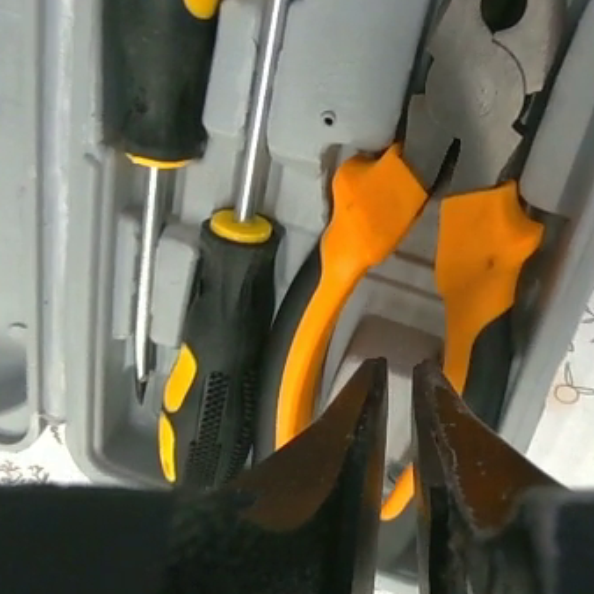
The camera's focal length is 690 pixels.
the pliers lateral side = right
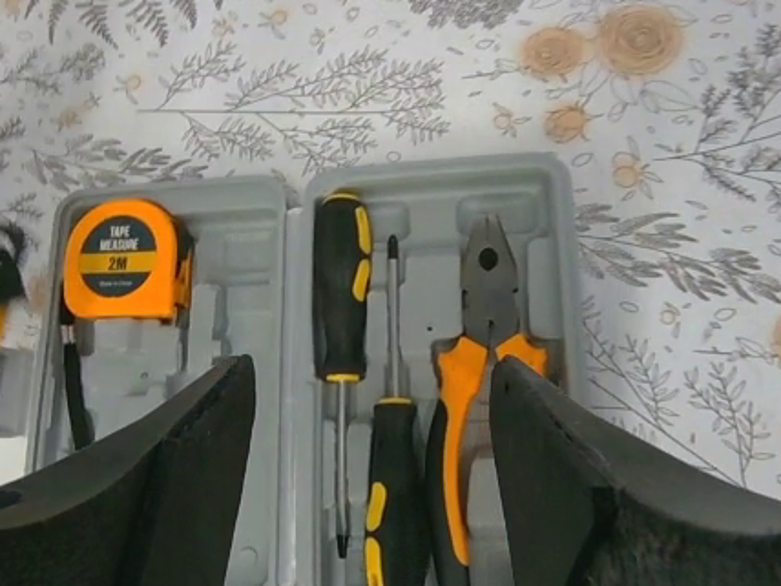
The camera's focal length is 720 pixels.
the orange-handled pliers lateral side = right
